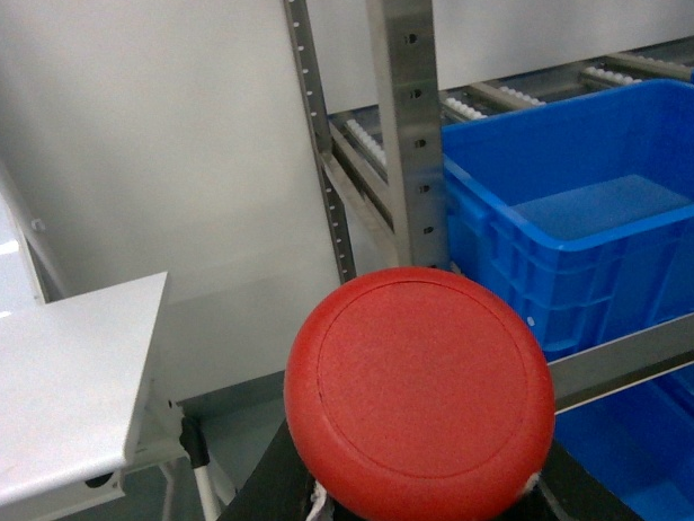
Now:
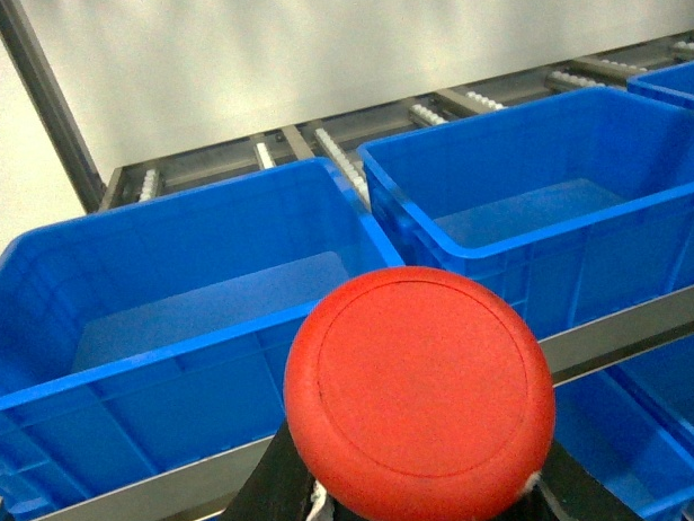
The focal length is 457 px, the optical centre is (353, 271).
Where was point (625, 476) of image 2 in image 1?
[661, 484]
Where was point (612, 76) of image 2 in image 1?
[650, 71]
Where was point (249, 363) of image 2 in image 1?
hidden
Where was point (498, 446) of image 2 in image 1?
on the gripper
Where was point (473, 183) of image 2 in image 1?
[527, 176]
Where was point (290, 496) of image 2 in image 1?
on the gripper
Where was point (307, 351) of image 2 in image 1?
moved
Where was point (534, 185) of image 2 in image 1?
[586, 181]
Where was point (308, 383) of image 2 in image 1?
moved
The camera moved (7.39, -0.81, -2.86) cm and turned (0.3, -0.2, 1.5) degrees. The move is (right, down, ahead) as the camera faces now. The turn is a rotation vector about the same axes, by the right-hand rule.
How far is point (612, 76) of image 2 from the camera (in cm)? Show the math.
Match in image 1: (650, 71)
Lens distortion: small
Without the rotation = (650, 71) rotated by (-0.3, 0.2, -1.5) degrees = (646, 66)
Shift in x = 646 − 612 = 34 px
Pixels from centre = 646 − 353 = 293 px
Depth = (focal length × move right − pixels from centre × move ahead) / shift = (457 × 7.39 − 293 × (-2.86)) / 34 = (3377.23 − (-837.98)) / 34 = 4215.21 / 34 = 124.0 cm
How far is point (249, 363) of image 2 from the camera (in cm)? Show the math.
Match in image 1: hidden, so can't triangulate
Estimated depth ≈ 38.8 cm
